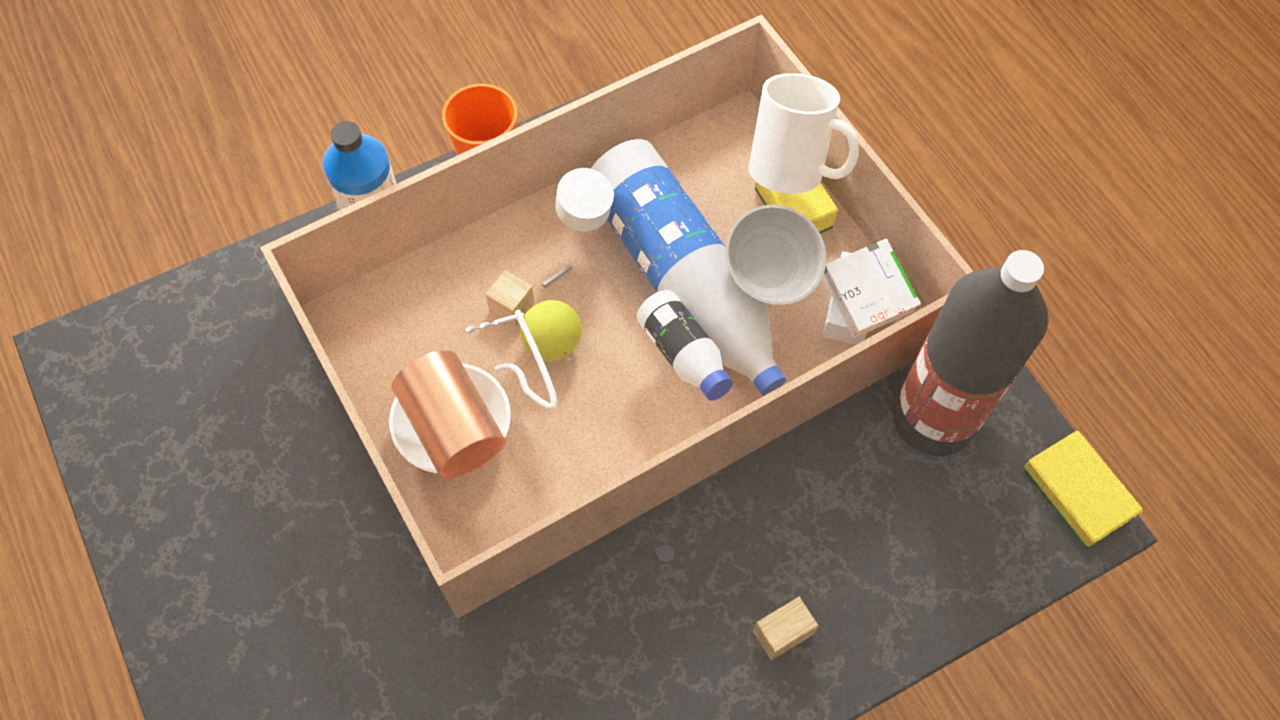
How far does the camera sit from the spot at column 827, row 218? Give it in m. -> 1.30m
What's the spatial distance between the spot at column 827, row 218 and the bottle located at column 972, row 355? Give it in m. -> 0.33m
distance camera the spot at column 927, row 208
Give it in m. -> 2.29m
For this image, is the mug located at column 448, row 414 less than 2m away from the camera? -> Yes
